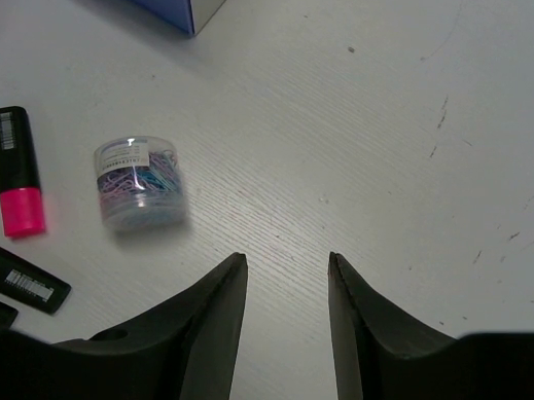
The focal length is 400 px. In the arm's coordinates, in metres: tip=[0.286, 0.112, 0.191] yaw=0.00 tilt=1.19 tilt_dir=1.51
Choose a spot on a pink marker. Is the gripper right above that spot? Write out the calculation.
Pink marker: at (19, 186)
Going straight down, the gripper lands at: (261, 304)
Error right in the picture ~ -0.185 m
Error up in the picture ~ 0.080 m
Picture right, in the arm's axes = (cos(yaw), sin(yaw)) = (cos(0.00), sin(0.00)) = (1.000, 0.000)
Picture up, in the arm's axes = (-sin(yaw), cos(yaw)) = (0.000, 1.000)
Move = error right * picture right + error up * picture up = -0.185 * (1.000, 0.000) + 0.080 * (0.000, 1.000) = (-0.185, 0.080) m
Goal = tip + move = (0.286, 0.112) + (-0.185, 0.080) = (0.101, 0.192) m
Length of the move = sqrt((-0.185)**2 + 0.080**2) = 0.202 m
Lined up (within 0.02 m)? 0.202 >= 0.02, so no
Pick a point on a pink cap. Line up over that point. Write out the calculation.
Pink cap: at (23, 217)
Going straight down, the gripper lands at: (261, 304)
Error right in the picture ~ -0.178 m
Error up in the picture ~ 0.056 m
Picture right, in the arm's axes = (cos(yaw), sin(yaw)) = (cos(0.00), sin(0.00)) = (1.000, 0.000)
Picture up, in the arm's axes = (-sin(yaw), cos(yaw)) = (0.000, 1.000)
Move = error right * picture right + error up * picture up = -0.178 * (1.000, 0.000) + 0.056 * (0.000, 1.000) = (-0.178, 0.056) m
Goal = tip + move = (0.286, 0.112) + (-0.178, 0.056) = (0.108, 0.168) m
Length of the move = sqrt((-0.178)**2 + 0.056**2) = 0.187 m
Already lined up (within 0.02 m)? 0.187 >= 0.02, so no
